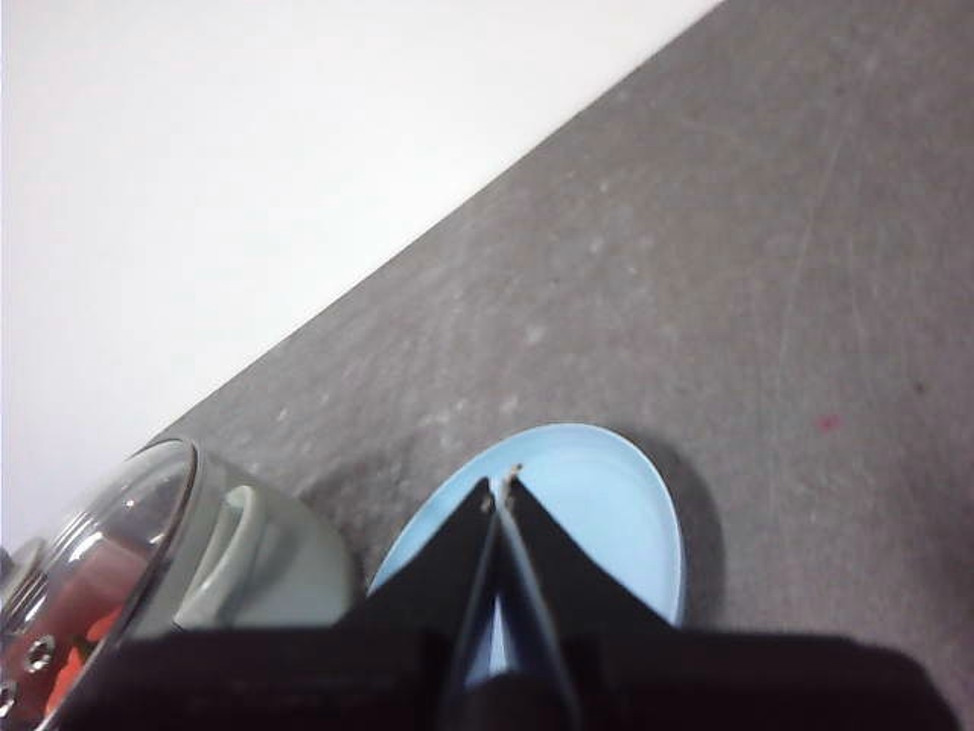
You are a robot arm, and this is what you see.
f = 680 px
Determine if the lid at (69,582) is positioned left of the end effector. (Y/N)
Y
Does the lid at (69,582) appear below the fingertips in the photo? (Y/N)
Y.
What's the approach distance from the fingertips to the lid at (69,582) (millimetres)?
Close to 258mm.
